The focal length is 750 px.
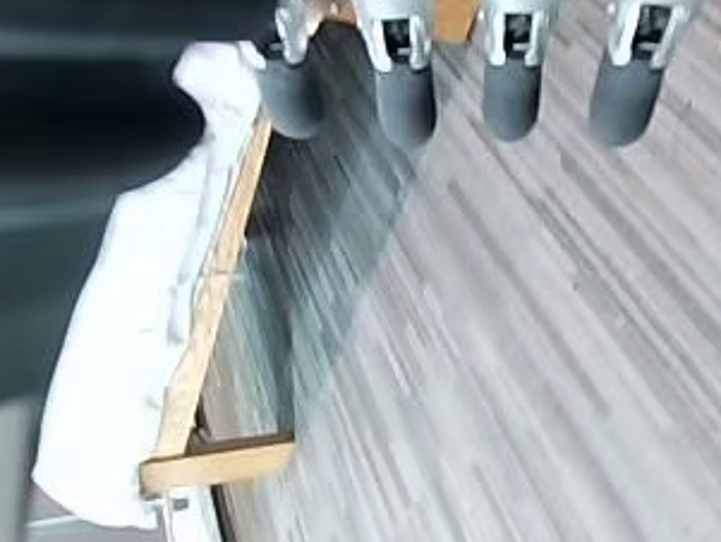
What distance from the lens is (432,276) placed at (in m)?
1.171

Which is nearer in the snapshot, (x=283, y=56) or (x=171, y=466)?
(x=283, y=56)

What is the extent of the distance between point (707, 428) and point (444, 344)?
1.521ft

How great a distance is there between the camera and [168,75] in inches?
2.99

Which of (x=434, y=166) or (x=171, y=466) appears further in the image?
(x=171, y=466)

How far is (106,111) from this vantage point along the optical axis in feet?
0.237

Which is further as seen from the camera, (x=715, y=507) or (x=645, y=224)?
(x=645, y=224)

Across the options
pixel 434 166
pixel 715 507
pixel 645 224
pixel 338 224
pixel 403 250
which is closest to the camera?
pixel 715 507

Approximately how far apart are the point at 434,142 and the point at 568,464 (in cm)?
51.4

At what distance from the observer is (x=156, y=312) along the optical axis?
1275mm

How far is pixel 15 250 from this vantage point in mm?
88

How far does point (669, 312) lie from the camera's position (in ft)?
2.568

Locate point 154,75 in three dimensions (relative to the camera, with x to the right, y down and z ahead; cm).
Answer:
(-1.9, -1.9, 7.4)

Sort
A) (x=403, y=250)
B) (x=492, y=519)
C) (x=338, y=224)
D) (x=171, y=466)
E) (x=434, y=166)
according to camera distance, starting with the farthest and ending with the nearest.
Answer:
(x=171, y=466) > (x=338, y=224) > (x=403, y=250) > (x=434, y=166) > (x=492, y=519)

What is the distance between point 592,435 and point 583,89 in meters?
0.413

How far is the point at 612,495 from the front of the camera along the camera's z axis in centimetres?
86.4

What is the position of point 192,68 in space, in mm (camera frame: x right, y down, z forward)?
(-210, -257, 975)

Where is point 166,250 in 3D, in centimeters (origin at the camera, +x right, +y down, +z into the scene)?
(-29.5, -3.2, 119.1)

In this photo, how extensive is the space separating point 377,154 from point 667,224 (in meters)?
0.622

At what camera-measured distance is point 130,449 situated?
1489mm

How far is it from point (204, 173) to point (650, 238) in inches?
24.63

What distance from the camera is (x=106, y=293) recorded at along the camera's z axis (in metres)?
1.227

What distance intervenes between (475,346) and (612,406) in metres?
0.259
